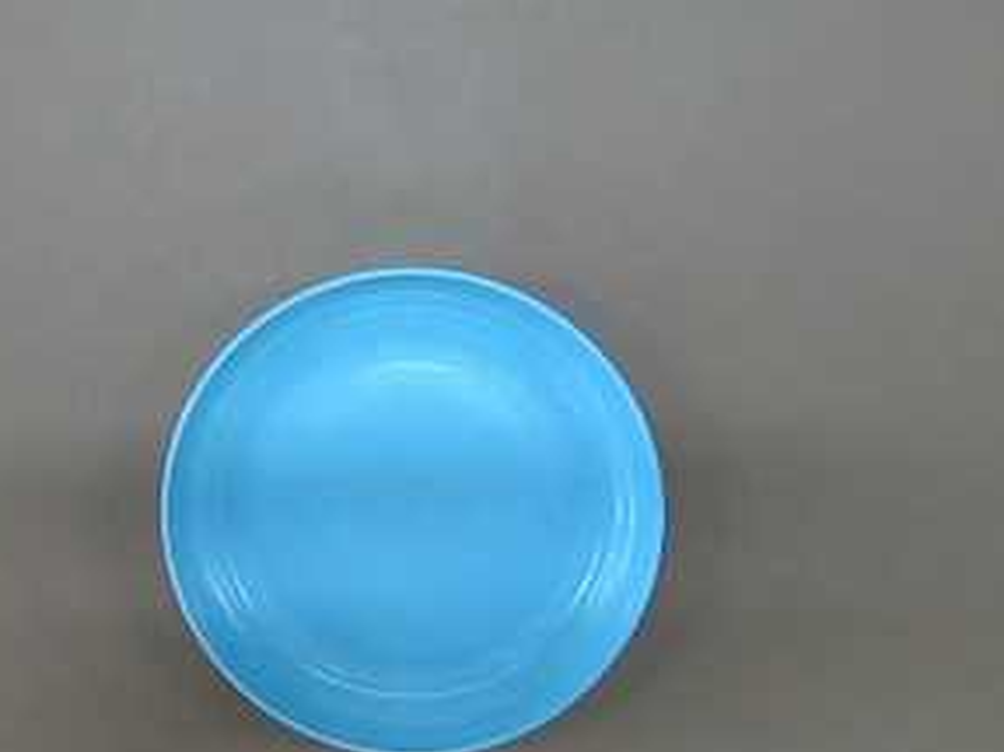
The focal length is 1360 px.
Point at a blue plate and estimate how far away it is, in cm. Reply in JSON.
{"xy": [414, 487], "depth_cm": 55.3}
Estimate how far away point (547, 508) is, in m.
0.55
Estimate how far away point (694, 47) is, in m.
0.54
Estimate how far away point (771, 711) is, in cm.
56.0
